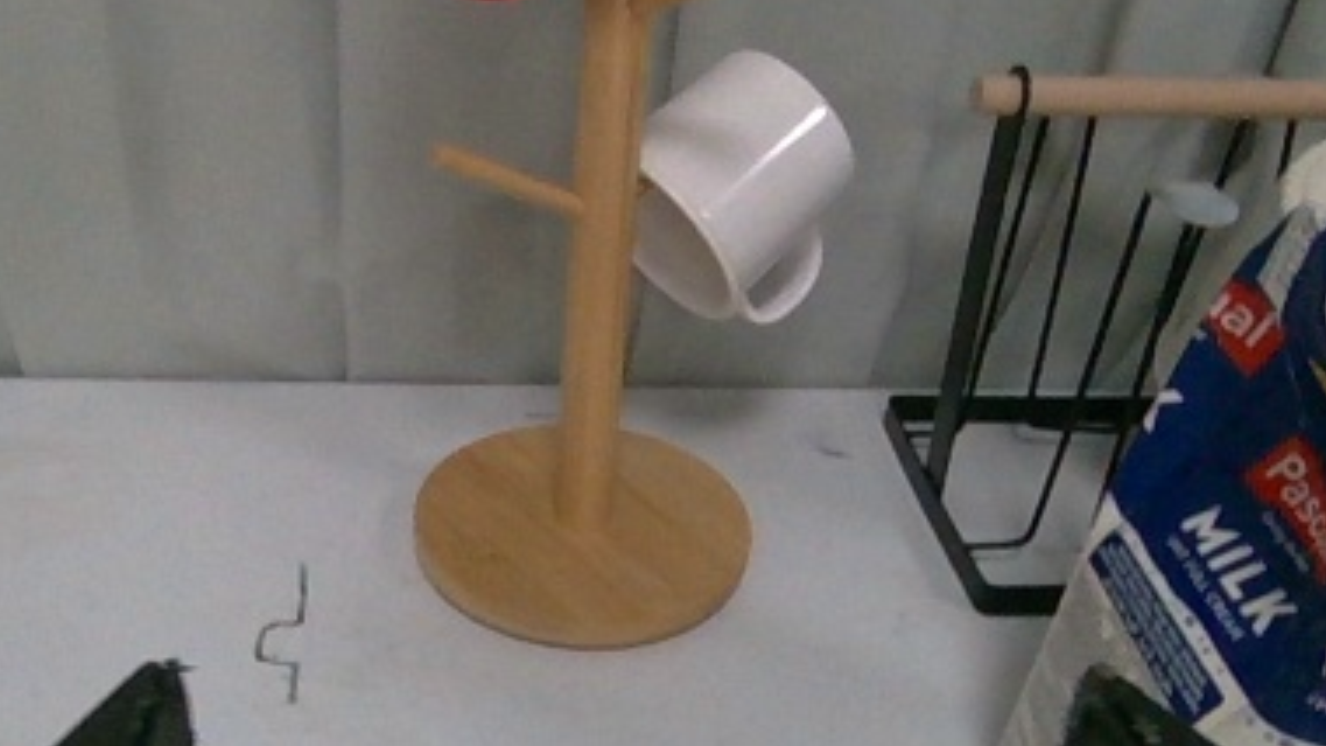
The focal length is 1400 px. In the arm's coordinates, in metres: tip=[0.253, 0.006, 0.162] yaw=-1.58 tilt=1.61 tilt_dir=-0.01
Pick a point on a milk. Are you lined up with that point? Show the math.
Milk: at (1257, 576)
Going straight down, the gripper lands: below the image
Error right in the image ≈ 0.182 m
Error up in the image ≈ 0.192 m
Image right, in the arm's axes = (cos(yaw), sin(yaw)) = (cos(-1.58), sin(-1.58)) = (-0.009, -1.000)
Image up, in the arm's axes = (-sin(yaw), cos(yaw)) = (1.000, -0.009)
Move = error right · image right + error up · image up = 0.182 · (-0.009, -1.000) + 0.192 · (1.000, -0.009) = (0.190, -0.184) m
Target = tip + move = (0.253, 0.006) + (0.190, -0.184) = (0.443, -0.178) m
Distance to move = √(0.190² + (-0.184)²) = 0.264 m
Lined up (within 0.02 m)? 0.264 ≥ 0.02, so no
